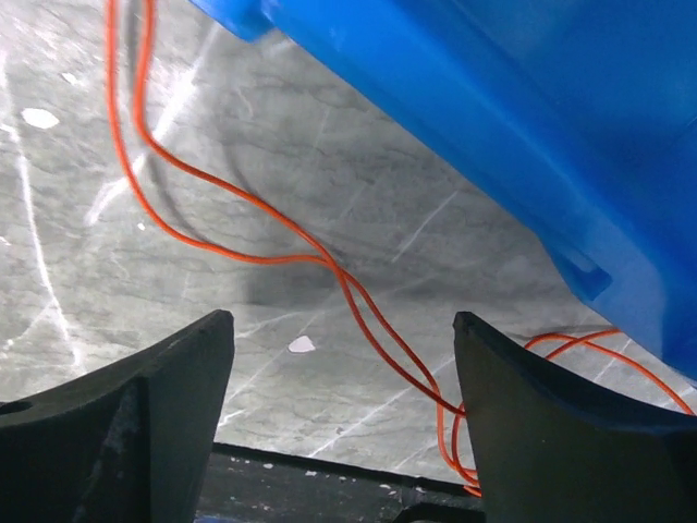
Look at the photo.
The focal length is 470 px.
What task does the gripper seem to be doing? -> Handling a thin orange cord
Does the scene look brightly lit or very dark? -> Brightly lit
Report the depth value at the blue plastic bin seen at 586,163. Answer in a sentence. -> In this image, the depth of the blue plastic bin seen at 586,163 is roughly 7.6 centimeters.
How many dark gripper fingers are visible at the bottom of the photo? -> Two
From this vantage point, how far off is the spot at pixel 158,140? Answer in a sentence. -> Along the camera's viewing axis, the spot at pixel 158,140 is 12.8 centimeters out.
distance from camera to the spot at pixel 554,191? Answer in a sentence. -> The range from the camera to the spot at pixel 554,191 is 7.3 centimeters.
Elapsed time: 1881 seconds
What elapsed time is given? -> 1881 seconds
